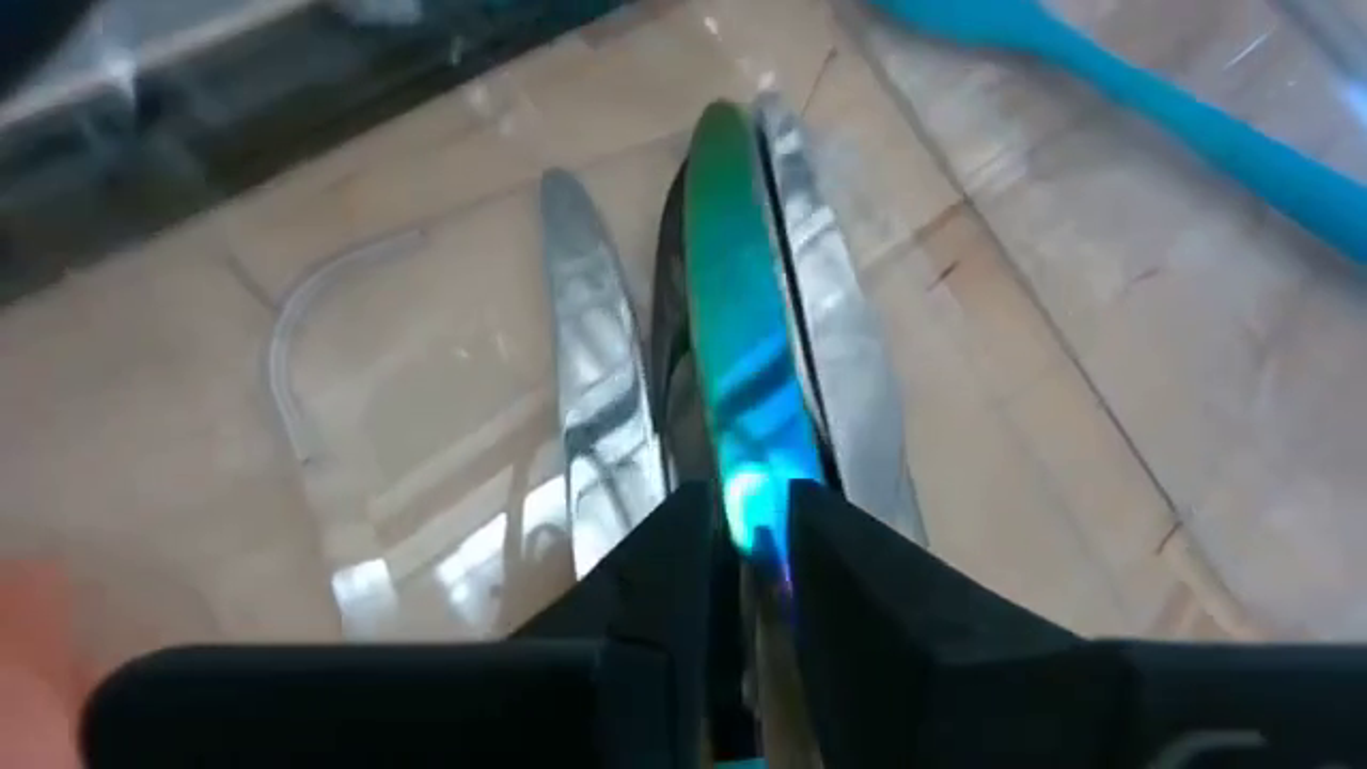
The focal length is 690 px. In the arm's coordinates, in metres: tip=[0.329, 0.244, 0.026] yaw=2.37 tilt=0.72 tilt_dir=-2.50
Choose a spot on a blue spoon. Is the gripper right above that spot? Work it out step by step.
Blue spoon: at (1308, 191)
Going straight down, the gripper lands at: (752, 511)
Error right in the picture: about 0.160 m
Error up in the picture: about 0.091 m
Picture right, in the arm's axes = (cos(yaw), sin(yaw)) = (cos(2.37), sin(2.37)) = (-0.717, 0.697)
Picture up, in the arm's axes = (-sin(yaw), cos(yaw)) = (-0.697, -0.717)
Move = error right * picture right + error up * picture up = 0.160 * (-0.717, 0.697) + 0.091 * (-0.697, -0.717) = (-0.178, 0.046) m
New position = tip + move = (0.329, 0.244) + (-0.178, 0.046) = (0.151, 0.290) m
Distance to move = sqrt((-0.178)^2 + 0.046^2) = 0.184 m
Lined up (within 0.02 m)? 0.184 >= 0.02, so no
